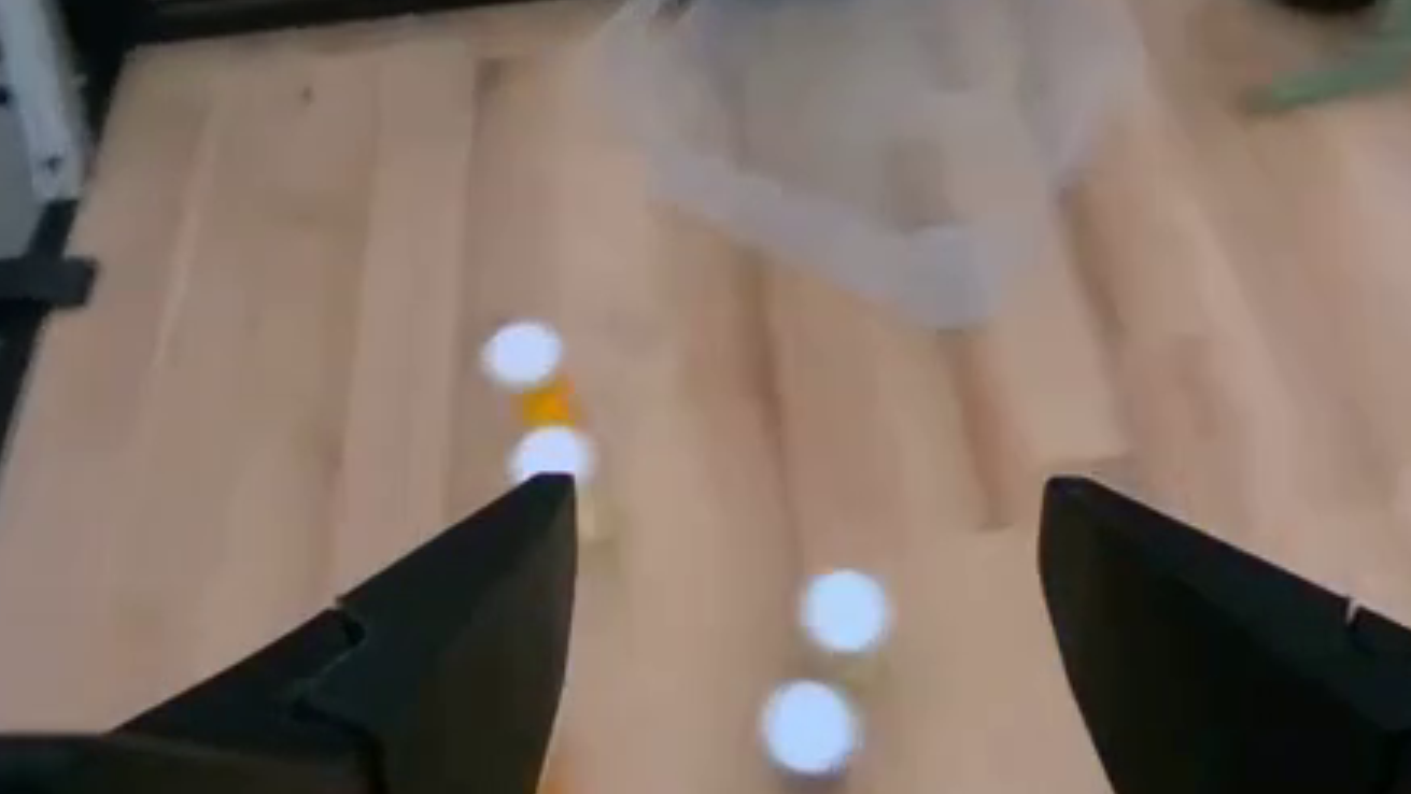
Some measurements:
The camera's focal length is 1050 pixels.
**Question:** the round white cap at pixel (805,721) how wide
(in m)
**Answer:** 0.028 meters

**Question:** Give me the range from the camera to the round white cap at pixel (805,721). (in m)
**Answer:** 0.315 meters

